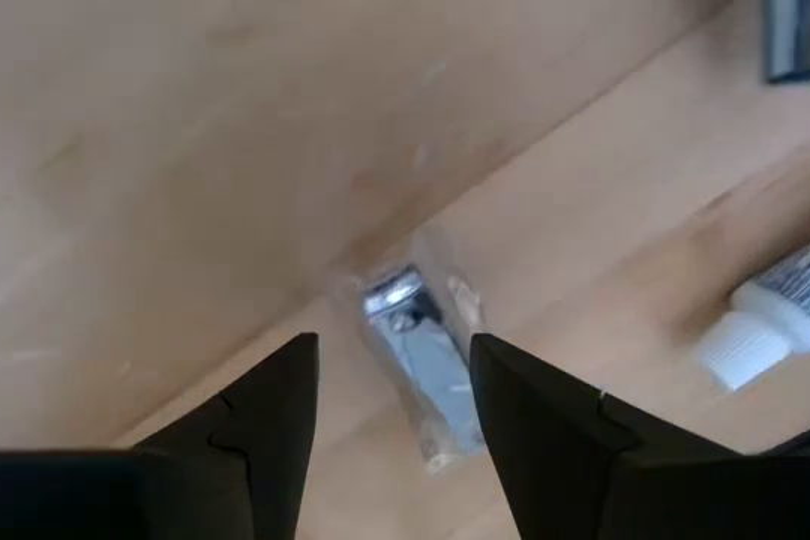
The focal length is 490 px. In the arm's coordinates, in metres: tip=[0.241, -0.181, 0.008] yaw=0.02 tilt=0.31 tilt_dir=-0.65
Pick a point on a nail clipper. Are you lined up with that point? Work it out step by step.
Nail clipper: pixel (425, 374)
Spot straight below the gripper: (377, 317)
Error right in the image: about 0.014 m
Error up in the image: about -0.020 m
Image right, in the arm's axes = (cos(yaw), sin(yaw)) = (cos(0.02), sin(0.02)) = (1.000, 0.020)
Image up, in the arm's axes = (-sin(yaw), cos(yaw)) = (-0.020, 1.000)
Move = error right * image right + error up * image up = 0.014 * (1.000, 0.020) + (-0.020) * (-0.020, 1.000) = (0.014, -0.020) m
Target = tip + move = (0.241, -0.181) + (0.014, -0.020) = (0.255, -0.201) m
Distance to move = sqrt(0.014^2 + (-0.020)^2) = 0.024 m
Lined up (within 0.02 m)? 0.024 >= 0.02, so no
